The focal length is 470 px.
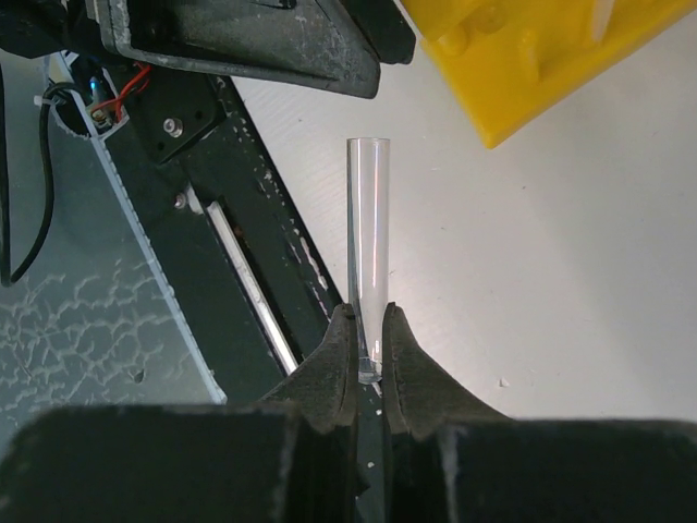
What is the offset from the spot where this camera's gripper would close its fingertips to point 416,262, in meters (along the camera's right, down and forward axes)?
(0.035, -0.017, 0.143)

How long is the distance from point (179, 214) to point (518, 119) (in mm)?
245

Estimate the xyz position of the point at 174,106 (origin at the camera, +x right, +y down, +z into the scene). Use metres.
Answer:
(-0.124, -0.111, 0.344)

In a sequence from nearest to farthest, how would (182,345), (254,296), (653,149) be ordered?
(653,149) → (254,296) → (182,345)

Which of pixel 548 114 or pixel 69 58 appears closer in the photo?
pixel 548 114

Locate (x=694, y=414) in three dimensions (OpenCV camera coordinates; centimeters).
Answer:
(18.7, 8.3, 24.0)

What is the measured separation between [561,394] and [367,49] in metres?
0.221

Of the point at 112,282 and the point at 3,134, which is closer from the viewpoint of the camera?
the point at 112,282

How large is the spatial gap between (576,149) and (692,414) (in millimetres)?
157

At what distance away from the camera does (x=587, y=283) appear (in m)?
0.255

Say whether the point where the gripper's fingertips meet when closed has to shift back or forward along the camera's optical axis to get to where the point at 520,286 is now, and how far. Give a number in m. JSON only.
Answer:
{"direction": "forward", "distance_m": 0.120}

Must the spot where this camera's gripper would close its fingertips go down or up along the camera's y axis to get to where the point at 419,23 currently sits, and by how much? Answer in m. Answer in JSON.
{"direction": "up", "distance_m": 0.116}

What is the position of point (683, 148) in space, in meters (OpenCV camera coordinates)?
(0.174, -0.059, 0.231)

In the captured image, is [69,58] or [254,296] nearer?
[254,296]

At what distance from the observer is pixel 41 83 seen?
15.80 inches

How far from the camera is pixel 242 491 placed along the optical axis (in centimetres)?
3.1

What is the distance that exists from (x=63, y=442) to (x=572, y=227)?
0.877 feet

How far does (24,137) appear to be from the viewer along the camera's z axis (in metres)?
0.413

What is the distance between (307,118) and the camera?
312mm

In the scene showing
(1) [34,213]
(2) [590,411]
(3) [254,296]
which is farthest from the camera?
(1) [34,213]

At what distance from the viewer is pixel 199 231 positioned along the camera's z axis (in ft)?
1.145

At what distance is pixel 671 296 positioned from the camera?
0.784 ft

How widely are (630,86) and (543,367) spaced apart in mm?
162

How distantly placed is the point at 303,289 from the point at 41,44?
210mm

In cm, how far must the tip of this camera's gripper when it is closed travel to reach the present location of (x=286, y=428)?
11.6

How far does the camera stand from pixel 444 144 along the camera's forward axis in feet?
0.916

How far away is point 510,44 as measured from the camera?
0.812 feet
